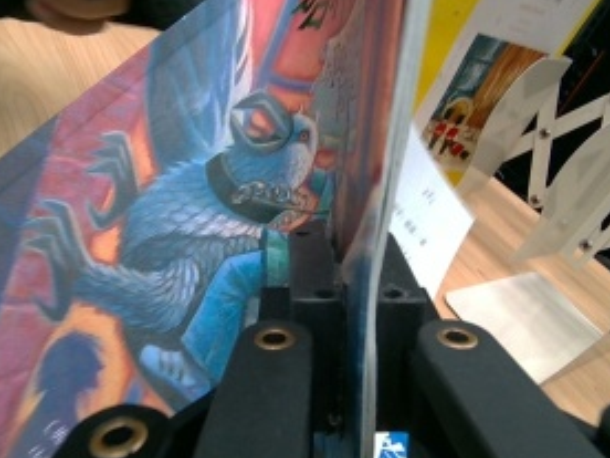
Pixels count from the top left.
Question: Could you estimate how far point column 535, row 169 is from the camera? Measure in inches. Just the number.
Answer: 17.0

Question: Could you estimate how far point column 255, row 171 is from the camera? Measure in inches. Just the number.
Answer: 5.4

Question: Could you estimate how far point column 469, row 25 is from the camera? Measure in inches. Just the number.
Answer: 13.1

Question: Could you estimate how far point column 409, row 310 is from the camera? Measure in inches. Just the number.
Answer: 3.0

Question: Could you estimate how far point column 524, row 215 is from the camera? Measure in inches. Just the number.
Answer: 20.2

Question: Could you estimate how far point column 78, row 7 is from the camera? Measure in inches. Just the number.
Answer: 9.7

